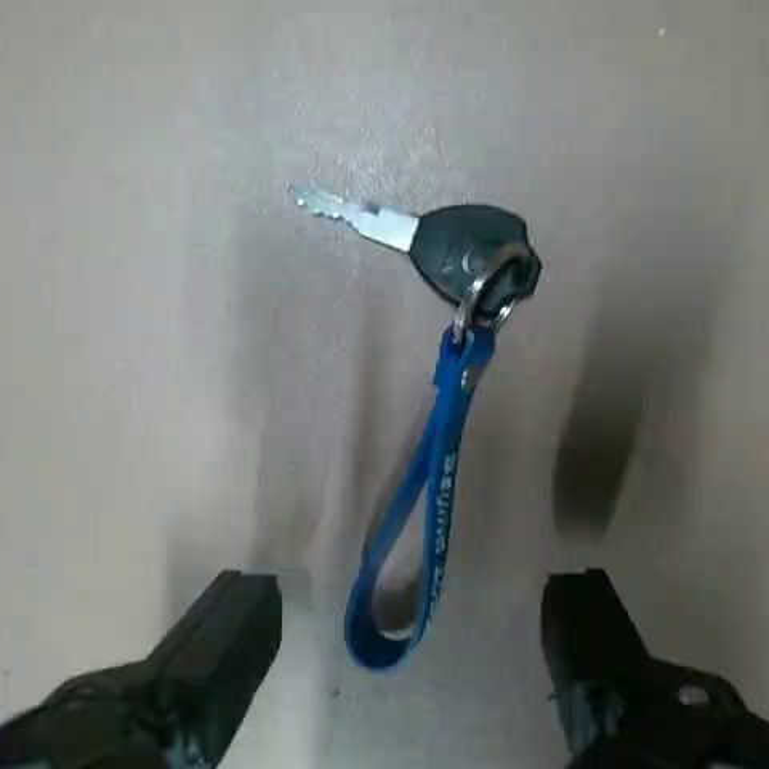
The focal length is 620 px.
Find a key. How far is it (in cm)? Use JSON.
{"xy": [450, 241], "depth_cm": 15.7}
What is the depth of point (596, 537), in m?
0.175
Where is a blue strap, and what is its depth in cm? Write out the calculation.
Pixel: (460, 361)
Edges: (370, 668), (483, 329)
Apparent span = sqrt((483 - 370)**2 + (668 - 329)**2) = 357 px
Actual span ~ 9.9 cm
Distance = focal length * actual span / apparent span = 620 * 9.9 / 357 = 17.2 cm
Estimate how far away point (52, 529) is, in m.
0.170
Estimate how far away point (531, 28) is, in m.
0.155
